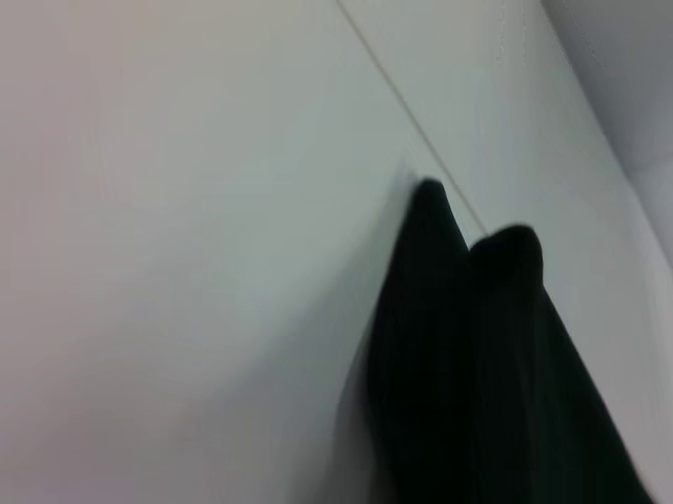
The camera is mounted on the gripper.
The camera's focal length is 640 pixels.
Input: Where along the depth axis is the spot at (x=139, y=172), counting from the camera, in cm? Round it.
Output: Looks like 17 centimeters.
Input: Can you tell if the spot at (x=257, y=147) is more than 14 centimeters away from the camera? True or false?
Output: True.
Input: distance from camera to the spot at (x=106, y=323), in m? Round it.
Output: Roughly 0.15 meters from the viewpoint.
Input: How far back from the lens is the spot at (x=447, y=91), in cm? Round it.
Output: Its depth is about 41 centimeters.
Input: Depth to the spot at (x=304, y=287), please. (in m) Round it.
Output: Estimated at 0.22 meters.
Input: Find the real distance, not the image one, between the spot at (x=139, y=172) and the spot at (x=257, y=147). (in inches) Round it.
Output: About 2 inches.
